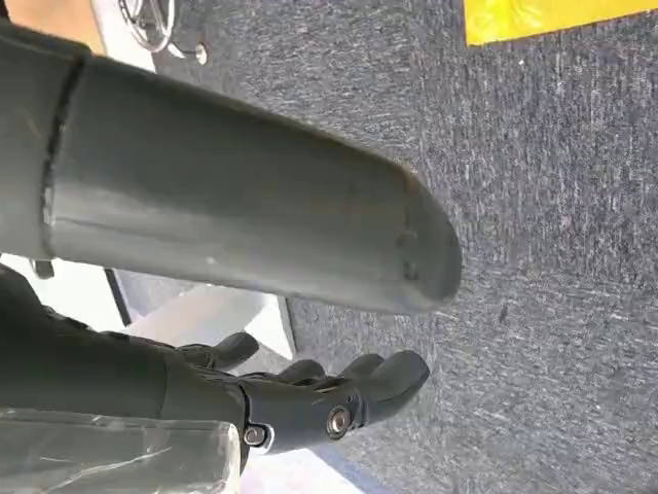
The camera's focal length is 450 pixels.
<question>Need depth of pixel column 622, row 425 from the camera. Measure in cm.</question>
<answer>Estimated at 61.5 cm.</answer>
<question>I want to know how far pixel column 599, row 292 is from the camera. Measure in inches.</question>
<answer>Looks like 22.7 in.</answer>
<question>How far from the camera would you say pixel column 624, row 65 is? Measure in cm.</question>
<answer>Somewhere near 47.8 cm.</answer>
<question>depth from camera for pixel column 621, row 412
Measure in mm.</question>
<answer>I'd say 609 mm.</answer>
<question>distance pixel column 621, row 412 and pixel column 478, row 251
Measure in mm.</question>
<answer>280 mm</answer>
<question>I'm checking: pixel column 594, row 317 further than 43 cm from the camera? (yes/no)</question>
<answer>Yes</answer>
